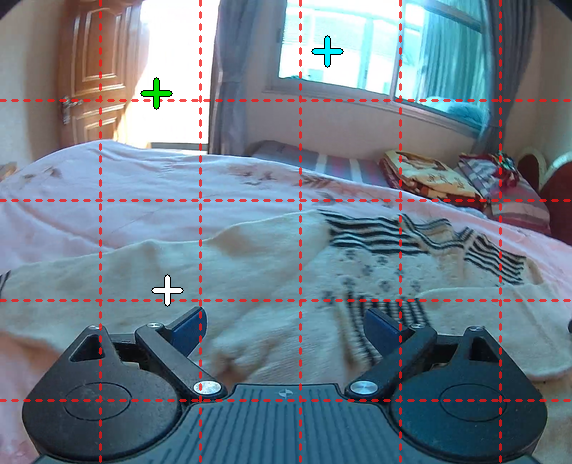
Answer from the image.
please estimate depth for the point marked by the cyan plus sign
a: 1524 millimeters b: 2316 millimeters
a
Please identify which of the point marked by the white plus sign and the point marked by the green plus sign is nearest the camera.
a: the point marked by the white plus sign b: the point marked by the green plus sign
a
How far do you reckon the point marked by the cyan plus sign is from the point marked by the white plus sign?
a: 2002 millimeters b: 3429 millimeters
a
